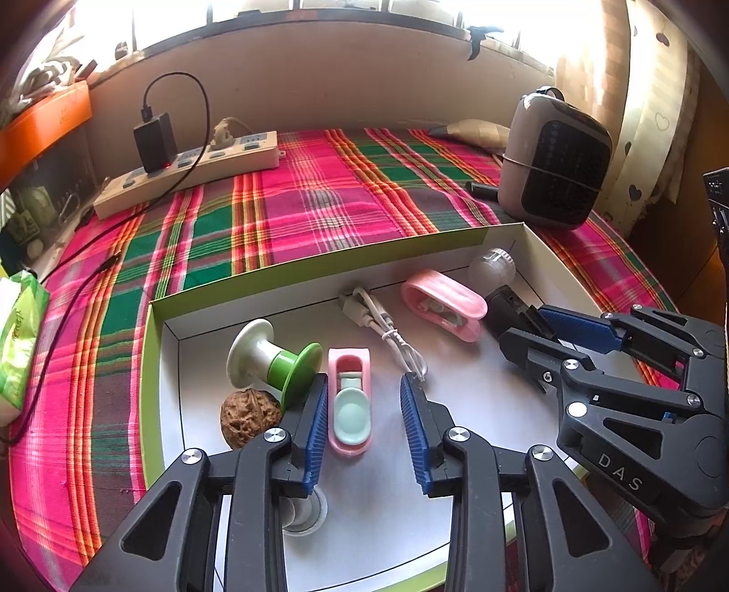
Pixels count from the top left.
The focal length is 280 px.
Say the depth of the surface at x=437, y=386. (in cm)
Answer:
Looking through the camera, the surface at x=437, y=386 is about 13.5 cm away.
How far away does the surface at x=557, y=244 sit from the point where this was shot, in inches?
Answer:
From the lens, the surface at x=557, y=244 is about 8.9 in away.
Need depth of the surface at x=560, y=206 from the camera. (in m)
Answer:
Seen from the camera, the surface at x=560, y=206 lies at a depth of 0.213 m.
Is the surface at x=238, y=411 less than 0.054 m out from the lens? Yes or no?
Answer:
no
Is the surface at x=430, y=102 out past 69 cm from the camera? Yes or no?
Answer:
no
